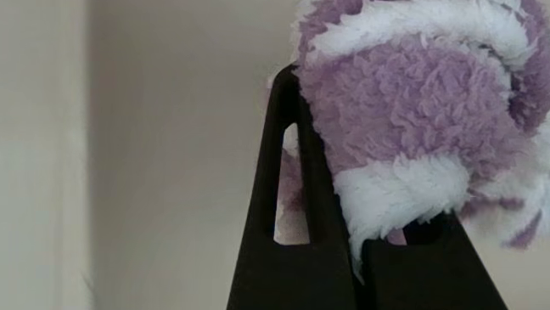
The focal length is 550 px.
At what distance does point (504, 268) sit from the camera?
0.352 metres

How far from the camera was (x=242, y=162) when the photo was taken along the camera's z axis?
35.0 cm

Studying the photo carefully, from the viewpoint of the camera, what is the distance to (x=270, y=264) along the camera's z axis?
0.271 feet

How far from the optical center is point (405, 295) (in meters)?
0.077

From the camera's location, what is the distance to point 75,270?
0.846ft

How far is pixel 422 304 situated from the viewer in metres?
0.076

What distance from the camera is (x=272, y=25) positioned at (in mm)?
364

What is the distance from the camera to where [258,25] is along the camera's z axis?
362 mm

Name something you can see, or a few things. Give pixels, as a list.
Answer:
- purple-and-white striped towel (424, 78)
